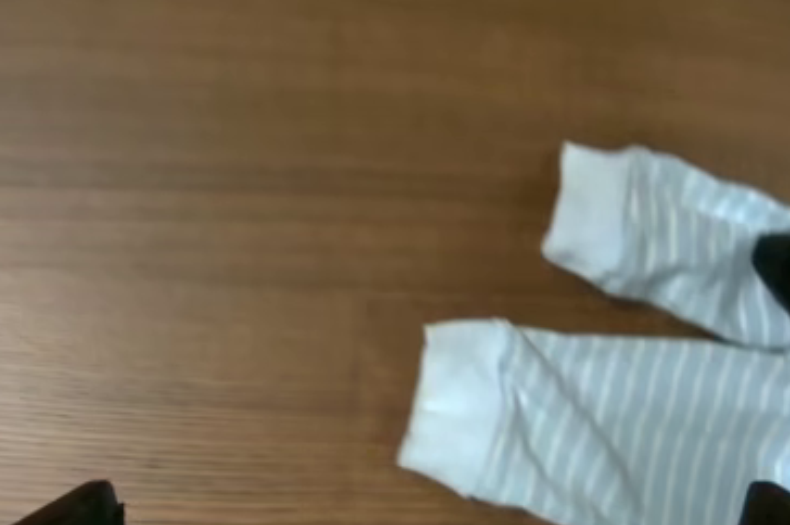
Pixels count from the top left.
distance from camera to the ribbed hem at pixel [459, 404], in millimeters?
Roughly 289mm from the viewpoint.
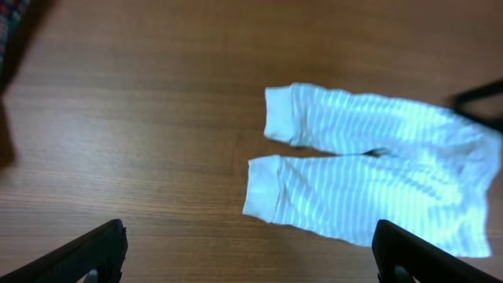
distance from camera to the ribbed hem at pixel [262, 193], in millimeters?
Roughly 288mm from the viewpoint.
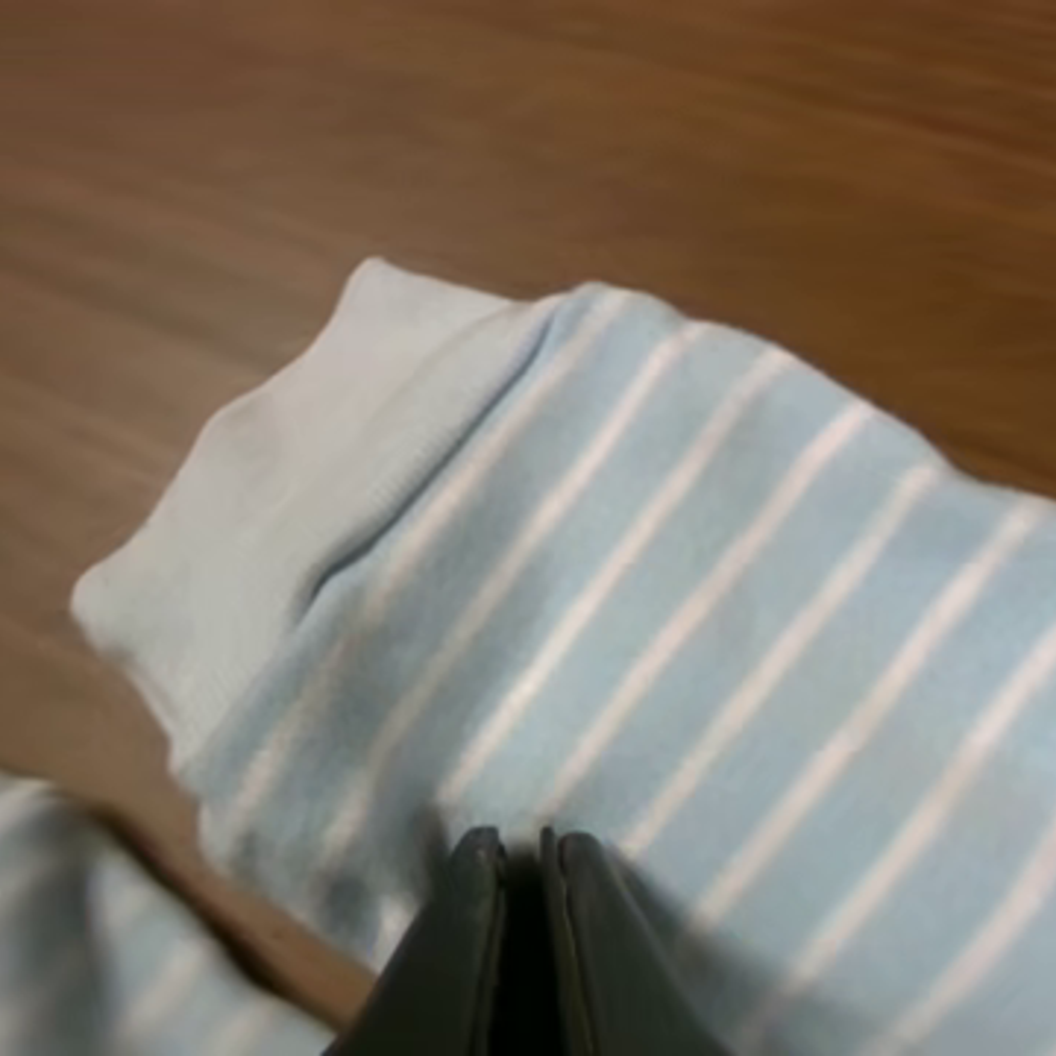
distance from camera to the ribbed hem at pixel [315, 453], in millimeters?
Roughly 123mm from the viewpoint.
